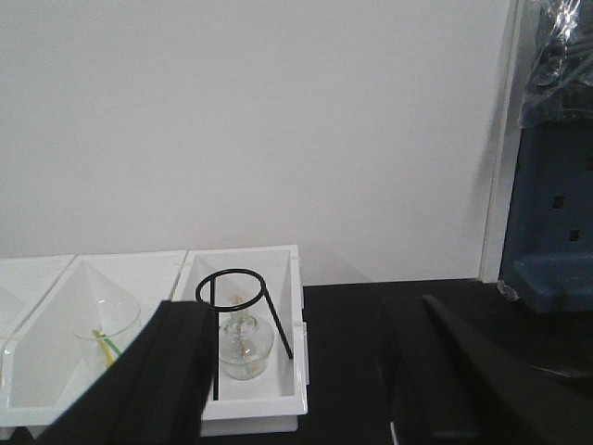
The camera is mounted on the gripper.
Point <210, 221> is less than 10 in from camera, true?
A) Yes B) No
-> B)
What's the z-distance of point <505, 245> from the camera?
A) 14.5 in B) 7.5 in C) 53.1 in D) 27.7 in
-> D)
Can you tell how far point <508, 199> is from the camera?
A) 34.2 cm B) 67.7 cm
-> B)
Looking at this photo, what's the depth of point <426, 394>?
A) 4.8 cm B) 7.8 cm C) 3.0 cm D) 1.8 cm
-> B)
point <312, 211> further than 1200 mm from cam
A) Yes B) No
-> B)
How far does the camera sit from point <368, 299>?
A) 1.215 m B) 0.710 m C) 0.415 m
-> B)
